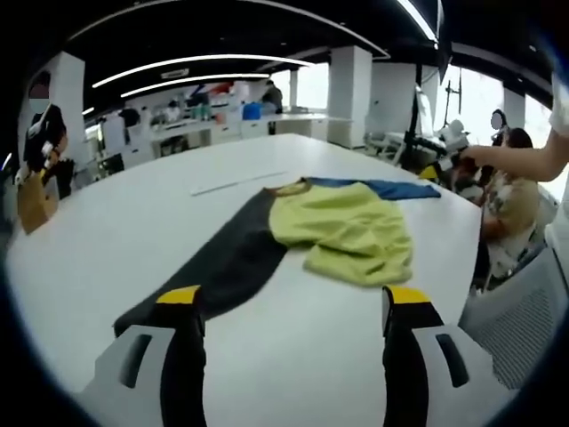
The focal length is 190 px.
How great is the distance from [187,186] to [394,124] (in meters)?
4.580

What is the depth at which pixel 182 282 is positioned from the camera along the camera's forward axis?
0.700 ft

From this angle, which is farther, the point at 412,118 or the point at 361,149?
the point at 361,149

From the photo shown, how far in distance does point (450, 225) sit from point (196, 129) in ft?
8.280

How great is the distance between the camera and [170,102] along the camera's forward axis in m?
4.130

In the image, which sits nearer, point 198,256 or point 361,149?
point 198,256

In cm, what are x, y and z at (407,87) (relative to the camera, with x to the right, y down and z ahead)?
(263.7, -279.5, 304.9)

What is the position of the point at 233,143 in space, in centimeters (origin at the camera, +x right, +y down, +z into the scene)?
(-32.9, -36.5, 96.8)

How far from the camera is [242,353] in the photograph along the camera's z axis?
0.146 m

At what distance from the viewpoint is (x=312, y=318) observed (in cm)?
18.8

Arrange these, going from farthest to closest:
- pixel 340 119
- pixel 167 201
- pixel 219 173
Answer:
pixel 340 119
pixel 219 173
pixel 167 201

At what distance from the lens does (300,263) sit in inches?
10.33

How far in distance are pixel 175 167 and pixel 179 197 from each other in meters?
0.318

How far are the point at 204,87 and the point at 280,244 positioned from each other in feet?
20.873

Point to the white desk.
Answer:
(107, 259)

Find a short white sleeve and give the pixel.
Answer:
[560, 107]

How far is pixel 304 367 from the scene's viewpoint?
13.6 centimetres

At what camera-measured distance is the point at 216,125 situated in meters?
2.048

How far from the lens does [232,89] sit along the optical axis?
194.14 inches
